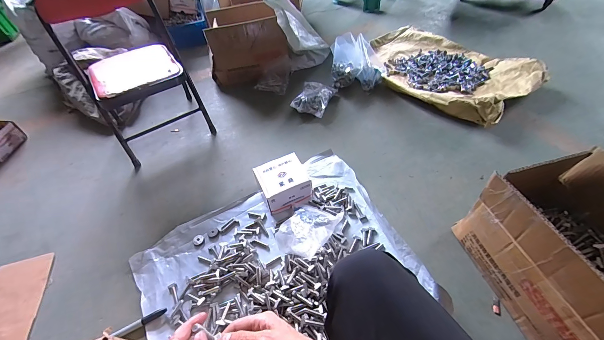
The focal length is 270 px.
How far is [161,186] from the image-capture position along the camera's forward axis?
37.57 inches

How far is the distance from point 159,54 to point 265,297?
36.22 inches

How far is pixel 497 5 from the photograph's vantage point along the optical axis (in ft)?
5.363

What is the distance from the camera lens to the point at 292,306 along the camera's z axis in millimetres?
636

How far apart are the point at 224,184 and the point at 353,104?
64.3cm

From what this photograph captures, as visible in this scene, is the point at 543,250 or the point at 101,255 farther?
the point at 101,255

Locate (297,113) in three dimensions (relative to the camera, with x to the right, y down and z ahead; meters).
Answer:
(-0.018, -0.235, 1.145)

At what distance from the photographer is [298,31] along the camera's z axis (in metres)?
1.191

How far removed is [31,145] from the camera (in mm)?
1175

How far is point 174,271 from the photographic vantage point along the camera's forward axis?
74.7cm

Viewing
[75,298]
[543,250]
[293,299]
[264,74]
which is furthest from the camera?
[264,74]

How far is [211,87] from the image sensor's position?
136.0 centimetres

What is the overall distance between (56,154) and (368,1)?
183.8 cm

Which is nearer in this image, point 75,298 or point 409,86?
point 75,298

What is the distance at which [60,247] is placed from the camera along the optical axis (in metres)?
0.830

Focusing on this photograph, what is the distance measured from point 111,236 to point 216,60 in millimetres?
842

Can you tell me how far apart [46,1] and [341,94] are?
1.037m

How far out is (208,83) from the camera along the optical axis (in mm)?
1385

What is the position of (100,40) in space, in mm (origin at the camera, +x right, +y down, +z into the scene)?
(-1038, -666, 1407)

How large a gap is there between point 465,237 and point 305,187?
1.457ft

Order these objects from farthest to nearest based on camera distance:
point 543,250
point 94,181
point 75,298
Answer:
1. point 94,181
2. point 75,298
3. point 543,250

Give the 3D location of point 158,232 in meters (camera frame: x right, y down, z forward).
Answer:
(-0.439, 0.190, 0.836)
